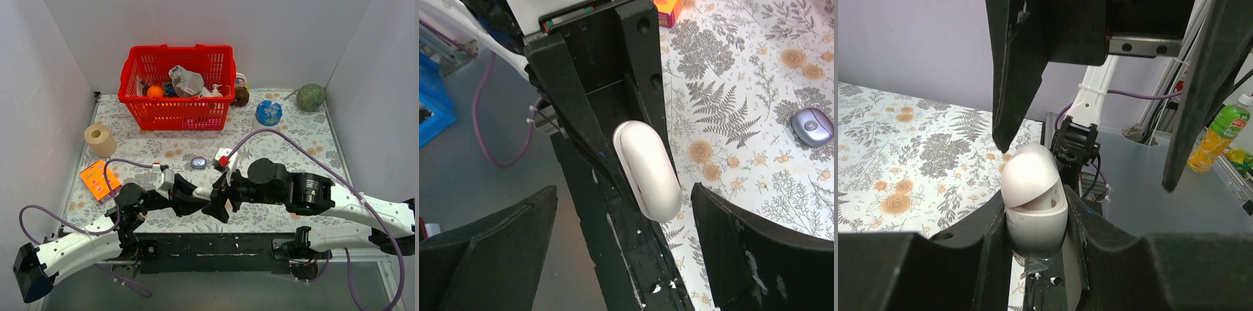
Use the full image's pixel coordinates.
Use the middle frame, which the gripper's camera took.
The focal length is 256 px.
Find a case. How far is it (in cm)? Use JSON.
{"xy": [649, 172], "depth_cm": 14.6}
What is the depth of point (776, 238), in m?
0.073
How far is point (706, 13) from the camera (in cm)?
51.6
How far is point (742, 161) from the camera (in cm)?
42.4
